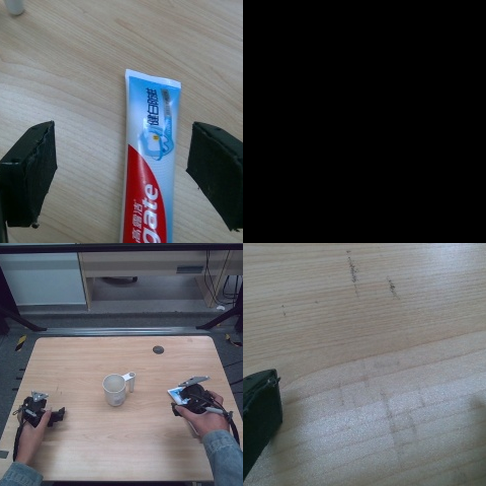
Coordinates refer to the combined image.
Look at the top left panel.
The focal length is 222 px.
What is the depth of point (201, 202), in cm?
19.3
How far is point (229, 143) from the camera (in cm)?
7.8
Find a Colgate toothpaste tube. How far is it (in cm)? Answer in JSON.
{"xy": [149, 168], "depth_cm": 16.9}
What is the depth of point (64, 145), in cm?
19.4
